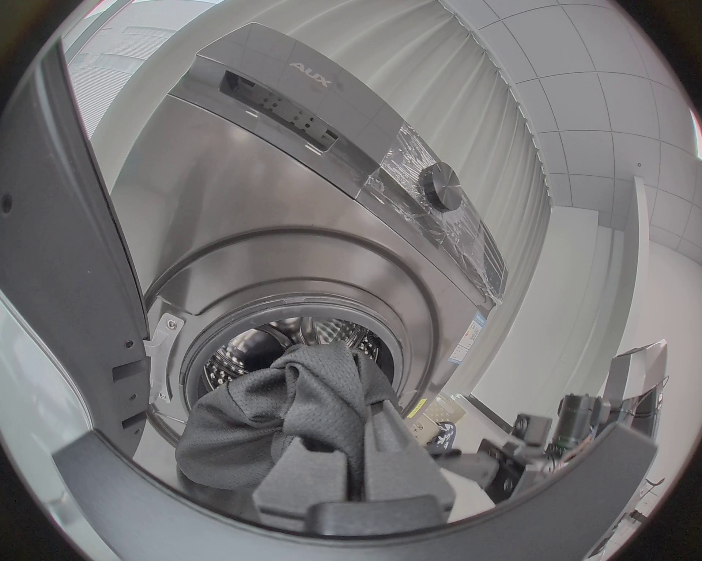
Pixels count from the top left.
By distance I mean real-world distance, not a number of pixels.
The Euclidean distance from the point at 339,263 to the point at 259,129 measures 0.144 m.
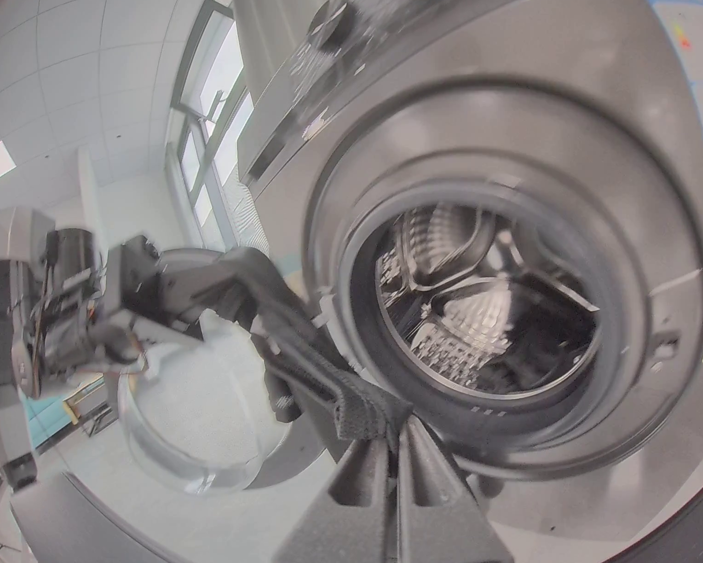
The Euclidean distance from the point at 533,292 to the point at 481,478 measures 0.348 m.
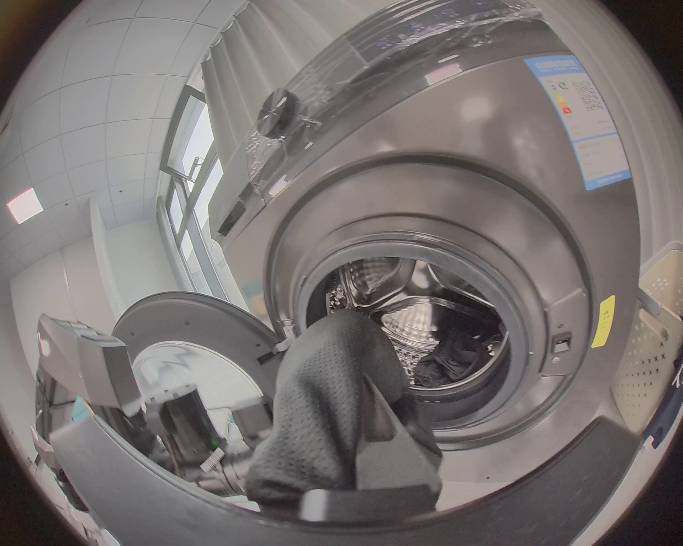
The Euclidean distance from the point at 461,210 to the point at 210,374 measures 0.414 m.
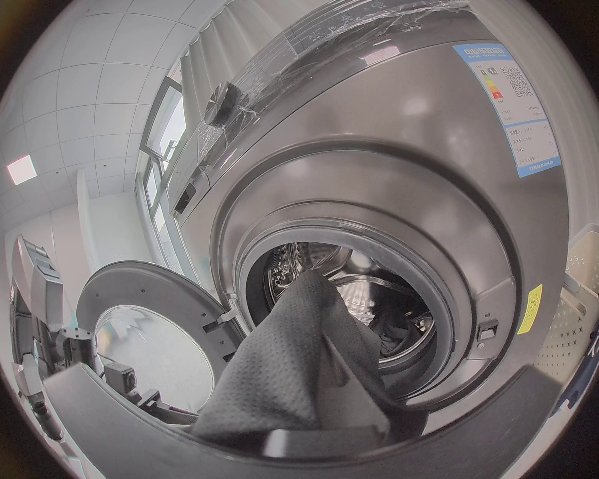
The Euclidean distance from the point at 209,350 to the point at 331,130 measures 0.390 m.
